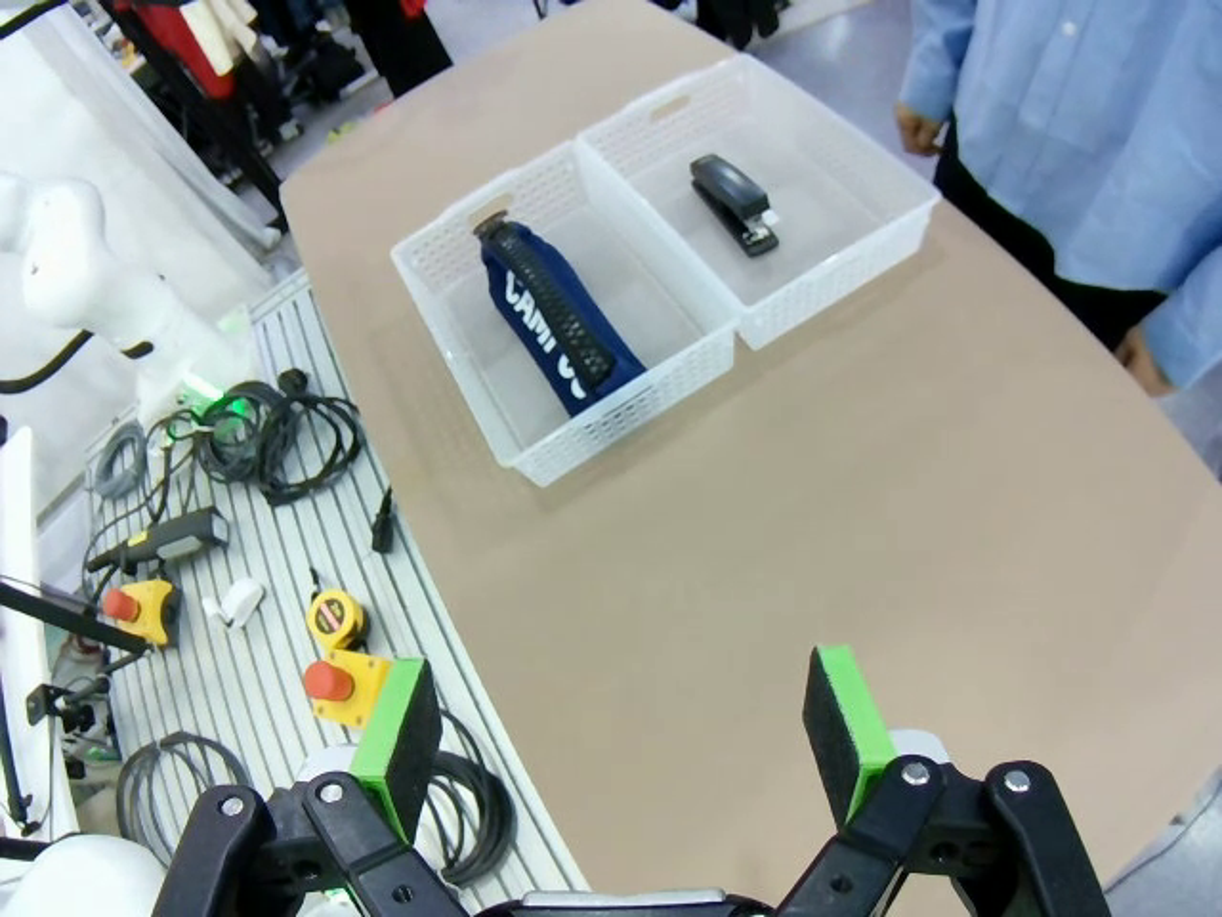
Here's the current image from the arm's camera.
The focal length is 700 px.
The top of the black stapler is 5.0 cm above the table.
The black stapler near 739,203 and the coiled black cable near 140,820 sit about 100.5 cm from each other.
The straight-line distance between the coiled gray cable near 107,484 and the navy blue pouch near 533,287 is 82.4 cm.
